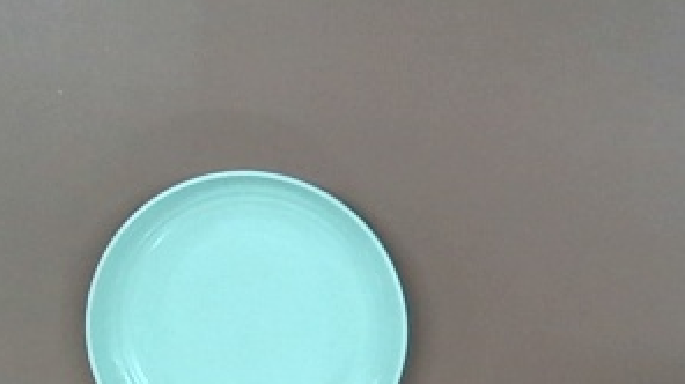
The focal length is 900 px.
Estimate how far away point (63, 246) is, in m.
0.572
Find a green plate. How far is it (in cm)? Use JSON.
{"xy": [246, 329], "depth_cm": 57.3}
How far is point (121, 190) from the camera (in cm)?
56.7
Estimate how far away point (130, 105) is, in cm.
56.0
